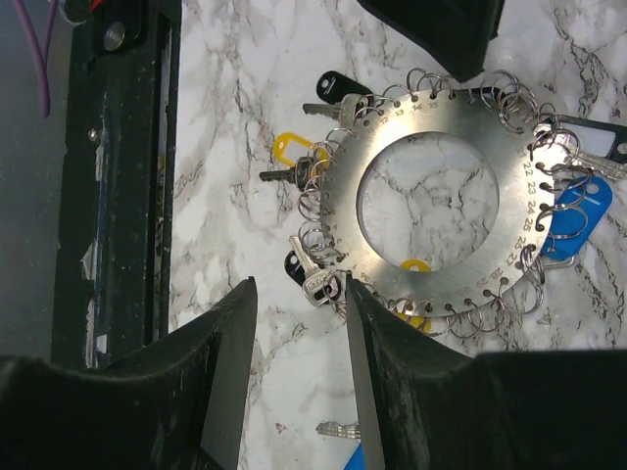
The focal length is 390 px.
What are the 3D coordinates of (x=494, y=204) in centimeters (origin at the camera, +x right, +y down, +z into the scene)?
(10.5, -1.9, 22.6)

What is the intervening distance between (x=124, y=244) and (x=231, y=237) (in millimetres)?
123

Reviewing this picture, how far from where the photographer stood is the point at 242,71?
0.32 metres

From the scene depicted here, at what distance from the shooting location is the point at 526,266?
0.21 meters

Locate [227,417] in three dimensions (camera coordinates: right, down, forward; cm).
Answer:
(-2.3, 4.7, 10.0)

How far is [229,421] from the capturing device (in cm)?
10.1

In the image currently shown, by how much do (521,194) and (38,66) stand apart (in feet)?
1.69

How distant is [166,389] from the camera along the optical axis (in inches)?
2.38

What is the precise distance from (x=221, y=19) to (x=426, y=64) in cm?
19.2

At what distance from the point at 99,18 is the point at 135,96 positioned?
0.361 feet

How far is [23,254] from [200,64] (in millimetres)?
288

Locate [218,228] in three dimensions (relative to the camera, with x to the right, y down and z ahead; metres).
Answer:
(-0.078, -0.007, 0.309)

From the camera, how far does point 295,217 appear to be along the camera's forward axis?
281 mm

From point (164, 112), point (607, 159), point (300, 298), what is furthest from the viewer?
point (164, 112)

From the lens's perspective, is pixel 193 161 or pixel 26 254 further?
pixel 26 254

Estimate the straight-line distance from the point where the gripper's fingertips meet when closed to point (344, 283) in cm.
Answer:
11.3

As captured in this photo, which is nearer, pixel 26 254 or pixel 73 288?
pixel 73 288

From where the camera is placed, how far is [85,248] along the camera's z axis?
37.2 centimetres

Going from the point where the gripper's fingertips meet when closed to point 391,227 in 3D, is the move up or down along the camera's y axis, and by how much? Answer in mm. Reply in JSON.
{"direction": "up", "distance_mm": 26}

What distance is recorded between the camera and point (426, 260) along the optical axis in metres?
0.24

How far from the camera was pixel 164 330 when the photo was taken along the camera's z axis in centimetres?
32.3

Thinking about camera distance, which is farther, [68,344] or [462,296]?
[68,344]

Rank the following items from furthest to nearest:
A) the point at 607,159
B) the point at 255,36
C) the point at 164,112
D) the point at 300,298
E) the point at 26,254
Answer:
the point at 26,254
the point at 164,112
the point at 255,36
the point at 300,298
the point at 607,159

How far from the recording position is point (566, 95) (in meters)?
0.22

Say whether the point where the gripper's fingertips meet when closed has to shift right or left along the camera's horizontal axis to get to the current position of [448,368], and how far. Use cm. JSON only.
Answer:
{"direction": "right", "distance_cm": 2.9}

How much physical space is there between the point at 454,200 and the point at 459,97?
6.2cm

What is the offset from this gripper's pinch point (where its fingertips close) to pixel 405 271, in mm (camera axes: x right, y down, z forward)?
(61, 2, 89)
